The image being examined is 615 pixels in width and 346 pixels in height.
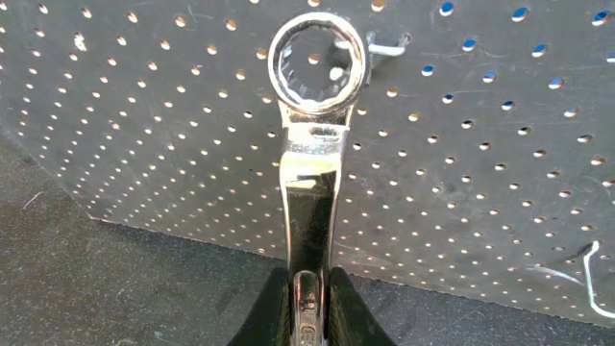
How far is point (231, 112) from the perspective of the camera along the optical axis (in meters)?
0.18

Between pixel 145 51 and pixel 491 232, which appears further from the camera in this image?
pixel 491 232

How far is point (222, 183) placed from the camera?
0.794 feet

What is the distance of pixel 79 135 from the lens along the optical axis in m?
0.24

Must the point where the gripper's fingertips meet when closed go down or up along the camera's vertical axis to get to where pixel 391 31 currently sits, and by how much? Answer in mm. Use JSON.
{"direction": "up", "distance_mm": 95}

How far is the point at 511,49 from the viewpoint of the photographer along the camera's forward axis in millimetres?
122

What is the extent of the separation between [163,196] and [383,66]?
0.735ft

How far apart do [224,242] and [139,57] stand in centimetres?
20.3

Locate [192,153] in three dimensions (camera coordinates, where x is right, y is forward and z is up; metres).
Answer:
(-0.077, 0.222, 0.015)

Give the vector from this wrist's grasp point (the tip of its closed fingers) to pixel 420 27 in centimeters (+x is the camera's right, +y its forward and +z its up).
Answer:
(4.8, 2.8, 9.4)

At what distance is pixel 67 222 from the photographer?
356mm

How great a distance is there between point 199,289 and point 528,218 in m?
0.28

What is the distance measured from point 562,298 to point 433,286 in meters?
0.10

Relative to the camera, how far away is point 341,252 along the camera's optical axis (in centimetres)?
27.9

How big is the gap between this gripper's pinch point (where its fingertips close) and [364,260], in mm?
198

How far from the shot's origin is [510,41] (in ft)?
0.39

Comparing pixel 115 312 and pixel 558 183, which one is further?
pixel 115 312

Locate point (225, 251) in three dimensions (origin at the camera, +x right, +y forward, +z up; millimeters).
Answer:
(-79, 327, -81)

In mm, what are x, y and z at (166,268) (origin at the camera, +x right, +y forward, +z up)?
(-138, 318, -97)

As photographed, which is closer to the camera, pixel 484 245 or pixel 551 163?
pixel 551 163

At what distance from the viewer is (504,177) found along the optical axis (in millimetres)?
171

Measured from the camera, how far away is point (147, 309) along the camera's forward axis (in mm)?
294

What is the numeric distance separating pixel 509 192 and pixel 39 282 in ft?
1.39

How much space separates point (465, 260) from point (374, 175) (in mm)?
117

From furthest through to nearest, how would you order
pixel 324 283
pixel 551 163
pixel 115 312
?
pixel 115 312
pixel 551 163
pixel 324 283

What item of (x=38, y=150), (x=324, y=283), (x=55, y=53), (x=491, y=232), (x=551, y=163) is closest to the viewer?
(x=324, y=283)

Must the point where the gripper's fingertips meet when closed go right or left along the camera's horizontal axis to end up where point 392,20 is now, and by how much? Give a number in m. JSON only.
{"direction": "right", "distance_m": 0.037}
